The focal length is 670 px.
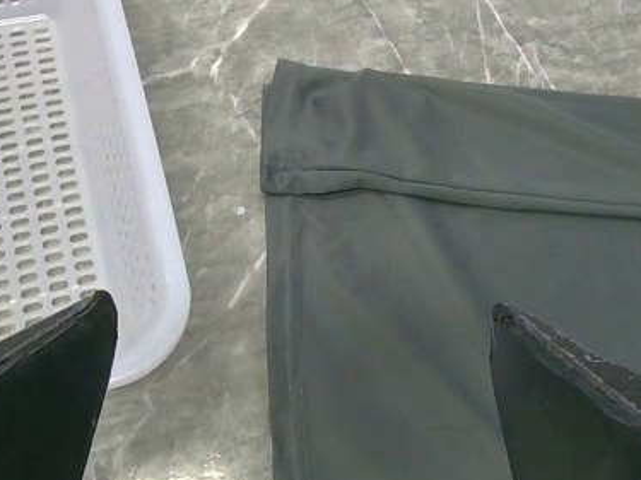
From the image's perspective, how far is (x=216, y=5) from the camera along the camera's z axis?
50.8 centimetres

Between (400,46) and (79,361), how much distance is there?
0.429m

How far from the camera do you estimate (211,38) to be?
0.493 m

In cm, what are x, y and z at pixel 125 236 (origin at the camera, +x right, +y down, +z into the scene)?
(-10.5, -0.2, 36.1)

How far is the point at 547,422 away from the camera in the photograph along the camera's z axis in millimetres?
110

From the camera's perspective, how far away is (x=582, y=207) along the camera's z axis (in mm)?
449

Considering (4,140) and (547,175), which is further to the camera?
(547,175)

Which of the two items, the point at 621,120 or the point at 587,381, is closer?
the point at 587,381

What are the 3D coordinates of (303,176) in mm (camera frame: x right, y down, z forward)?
(-11, -41, 431)

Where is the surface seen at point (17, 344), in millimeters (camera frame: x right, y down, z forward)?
(-51, 18, 114)

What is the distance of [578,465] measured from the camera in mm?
96

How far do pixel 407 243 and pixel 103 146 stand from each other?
19.6 cm

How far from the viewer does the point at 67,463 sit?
12.4 centimetres

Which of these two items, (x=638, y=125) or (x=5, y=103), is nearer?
(x=5, y=103)

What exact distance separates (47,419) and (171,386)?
0.870 feet

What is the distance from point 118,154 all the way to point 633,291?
0.328 metres

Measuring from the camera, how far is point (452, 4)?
1.757 ft

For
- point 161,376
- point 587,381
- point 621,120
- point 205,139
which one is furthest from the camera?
point 621,120

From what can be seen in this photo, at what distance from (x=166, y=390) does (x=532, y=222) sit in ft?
0.839

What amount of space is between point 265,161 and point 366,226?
78mm

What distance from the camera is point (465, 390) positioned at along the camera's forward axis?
38.8 cm

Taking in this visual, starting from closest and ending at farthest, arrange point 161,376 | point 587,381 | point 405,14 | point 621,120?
point 587,381
point 161,376
point 621,120
point 405,14

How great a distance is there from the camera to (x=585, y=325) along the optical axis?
415 mm
